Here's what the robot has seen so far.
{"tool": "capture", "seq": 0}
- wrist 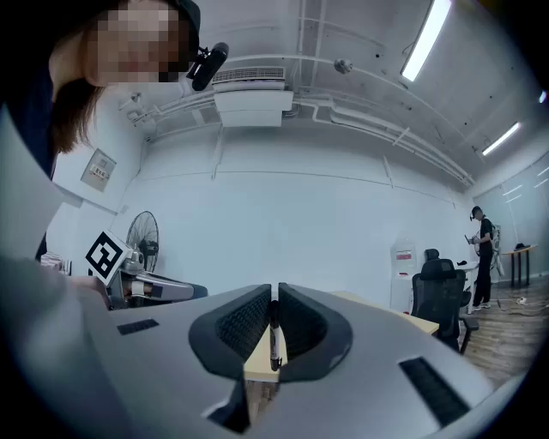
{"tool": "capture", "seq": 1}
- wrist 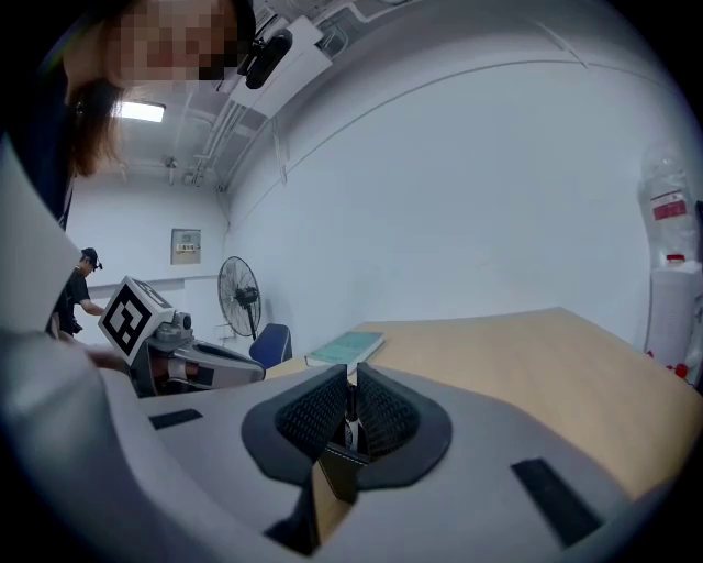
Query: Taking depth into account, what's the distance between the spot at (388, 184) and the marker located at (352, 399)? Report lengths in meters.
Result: approx 0.96 meters
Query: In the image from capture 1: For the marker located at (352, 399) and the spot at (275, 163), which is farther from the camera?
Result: The spot at (275, 163), by depth.
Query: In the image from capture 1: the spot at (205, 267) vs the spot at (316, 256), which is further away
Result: the spot at (205, 267)
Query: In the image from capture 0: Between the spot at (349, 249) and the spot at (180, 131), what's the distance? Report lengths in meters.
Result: I get 3.14 meters.
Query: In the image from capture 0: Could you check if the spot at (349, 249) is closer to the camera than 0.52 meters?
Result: No
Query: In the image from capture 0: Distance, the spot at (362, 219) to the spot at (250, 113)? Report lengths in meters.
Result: That's roughly 1.94 meters.
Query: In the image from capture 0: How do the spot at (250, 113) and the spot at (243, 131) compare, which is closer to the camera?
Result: The spot at (250, 113) is in front.
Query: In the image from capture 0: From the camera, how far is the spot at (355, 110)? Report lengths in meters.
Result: That's 1.17 meters.
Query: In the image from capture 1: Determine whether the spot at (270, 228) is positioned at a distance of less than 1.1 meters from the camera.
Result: No
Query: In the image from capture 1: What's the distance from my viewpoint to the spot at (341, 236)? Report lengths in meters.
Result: It's about 1.02 meters away.
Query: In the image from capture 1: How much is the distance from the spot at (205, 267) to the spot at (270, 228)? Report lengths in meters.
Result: Around 1.56 meters.
